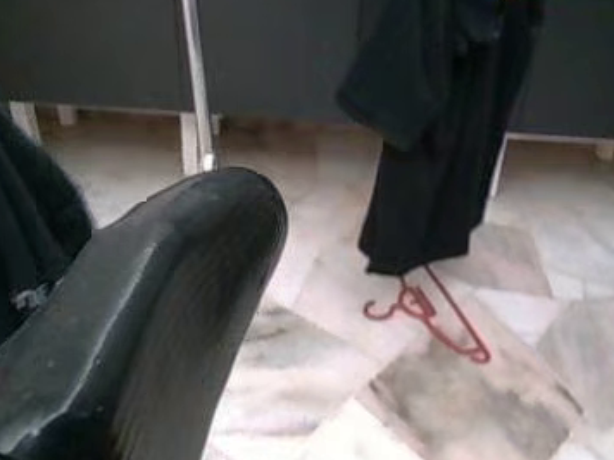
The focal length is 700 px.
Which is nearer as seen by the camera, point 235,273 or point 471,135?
point 235,273

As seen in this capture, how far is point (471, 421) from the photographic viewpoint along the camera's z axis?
3.374 feet

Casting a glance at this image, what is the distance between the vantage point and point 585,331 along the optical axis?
118.6 cm

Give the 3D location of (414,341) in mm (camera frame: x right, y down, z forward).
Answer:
(184, 189, 1161)

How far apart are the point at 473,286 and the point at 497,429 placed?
32.5 cm

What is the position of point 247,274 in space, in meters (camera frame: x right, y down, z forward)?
(-0.007, 0.006, 0.087)

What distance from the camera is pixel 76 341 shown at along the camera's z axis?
0.064m

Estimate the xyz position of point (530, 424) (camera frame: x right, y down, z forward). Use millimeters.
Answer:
(340, 296, 1026)

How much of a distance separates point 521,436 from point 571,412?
0.102 m

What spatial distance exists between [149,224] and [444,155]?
97.2cm

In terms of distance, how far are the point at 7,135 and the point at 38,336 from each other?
1.022 feet

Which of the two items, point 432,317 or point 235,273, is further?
point 432,317

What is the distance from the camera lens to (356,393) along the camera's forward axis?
107.2cm

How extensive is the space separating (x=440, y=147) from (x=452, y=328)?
355 millimetres

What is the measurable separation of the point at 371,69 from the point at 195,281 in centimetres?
86.3

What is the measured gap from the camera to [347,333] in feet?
3.866

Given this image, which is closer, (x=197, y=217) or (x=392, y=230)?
(x=197, y=217)

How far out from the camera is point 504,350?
3.769ft

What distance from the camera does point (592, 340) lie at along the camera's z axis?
3.841ft

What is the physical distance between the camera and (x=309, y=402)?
3.467 ft

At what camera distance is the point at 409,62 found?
2.941 feet
